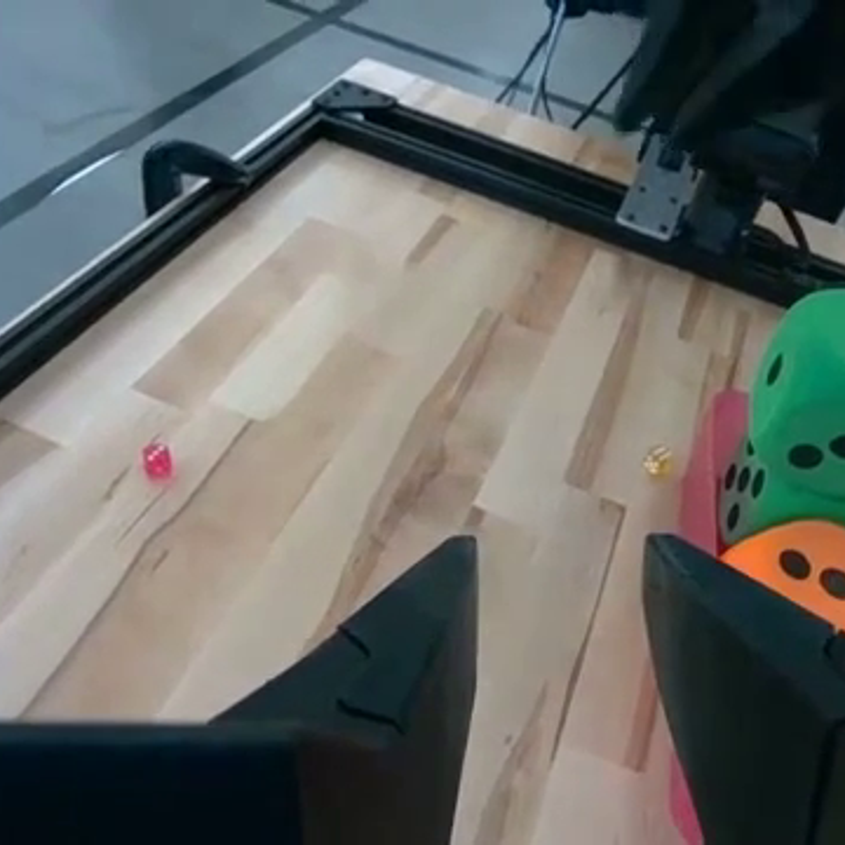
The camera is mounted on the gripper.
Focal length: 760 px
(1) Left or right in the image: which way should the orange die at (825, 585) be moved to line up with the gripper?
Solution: left
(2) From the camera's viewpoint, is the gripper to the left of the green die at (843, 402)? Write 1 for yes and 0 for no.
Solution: 1
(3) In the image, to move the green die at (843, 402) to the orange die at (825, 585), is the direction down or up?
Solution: down
